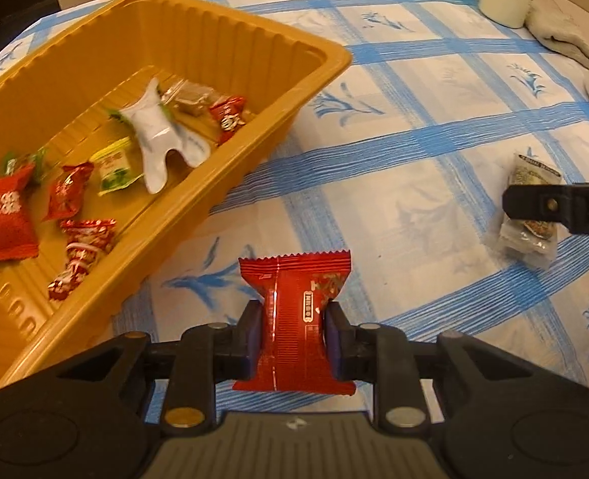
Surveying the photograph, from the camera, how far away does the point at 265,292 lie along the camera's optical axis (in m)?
0.156

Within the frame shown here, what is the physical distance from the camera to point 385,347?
8.9cm

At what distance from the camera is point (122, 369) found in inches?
2.93

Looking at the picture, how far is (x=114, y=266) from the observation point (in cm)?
12.9

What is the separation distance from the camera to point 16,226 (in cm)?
19.1

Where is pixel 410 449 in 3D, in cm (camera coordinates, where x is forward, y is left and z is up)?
(5.3, -1.9, -3.4)

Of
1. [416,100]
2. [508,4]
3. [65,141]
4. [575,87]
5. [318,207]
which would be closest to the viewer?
[318,207]

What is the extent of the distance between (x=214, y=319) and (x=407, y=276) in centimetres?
10.6

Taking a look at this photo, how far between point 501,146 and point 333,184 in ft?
0.471

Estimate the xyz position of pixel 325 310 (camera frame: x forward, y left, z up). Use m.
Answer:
(0.146, -0.012, -0.028)

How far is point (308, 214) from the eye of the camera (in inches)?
8.72

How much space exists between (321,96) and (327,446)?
263 mm

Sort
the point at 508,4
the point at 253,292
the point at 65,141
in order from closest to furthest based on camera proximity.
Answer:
the point at 253,292 < the point at 65,141 < the point at 508,4

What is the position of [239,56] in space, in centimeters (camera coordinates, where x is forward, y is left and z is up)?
(23.7, 3.8, 12.5)

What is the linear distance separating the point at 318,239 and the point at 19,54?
421mm

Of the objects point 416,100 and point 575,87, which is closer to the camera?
point 416,100

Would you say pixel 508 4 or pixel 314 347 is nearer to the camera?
pixel 314 347

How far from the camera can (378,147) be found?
250 millimetres

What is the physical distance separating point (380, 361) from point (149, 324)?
0.142 meters

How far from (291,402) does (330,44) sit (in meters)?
0.197

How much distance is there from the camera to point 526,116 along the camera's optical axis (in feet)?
0.915

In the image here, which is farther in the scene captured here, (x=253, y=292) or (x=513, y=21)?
(x=513, y=21)

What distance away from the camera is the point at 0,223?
185 mm
